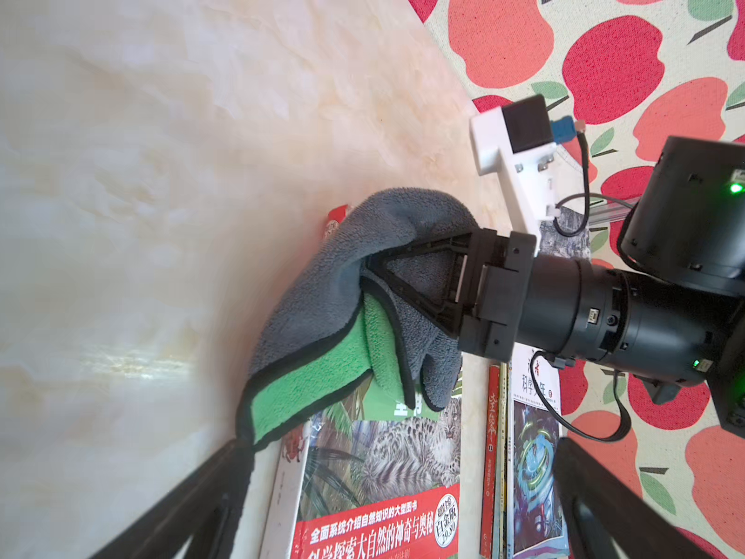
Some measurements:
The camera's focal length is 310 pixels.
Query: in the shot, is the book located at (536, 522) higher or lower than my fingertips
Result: Lower.
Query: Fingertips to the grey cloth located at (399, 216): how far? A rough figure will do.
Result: 13 centimetres.
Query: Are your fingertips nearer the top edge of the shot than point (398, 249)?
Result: No.
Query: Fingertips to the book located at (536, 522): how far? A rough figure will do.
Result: 44 centimetres.
